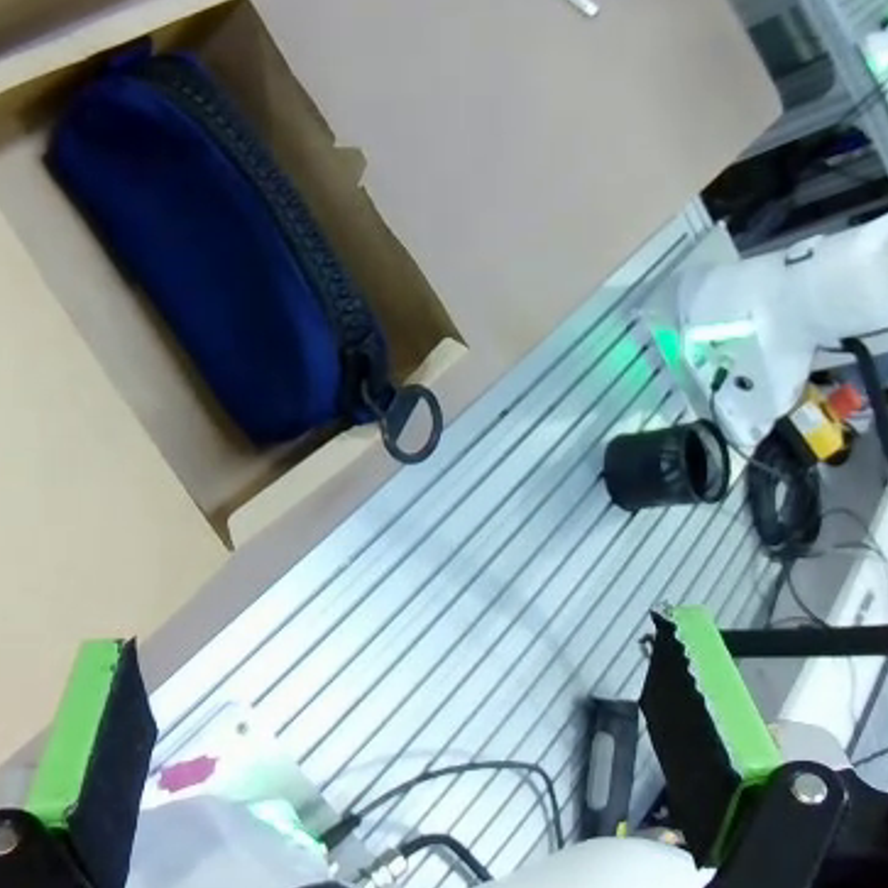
**Estimate the physical length of the navy pouch at (160, 162) from the picture. Measure in centimetres.**
Roughly 22.0 cm.

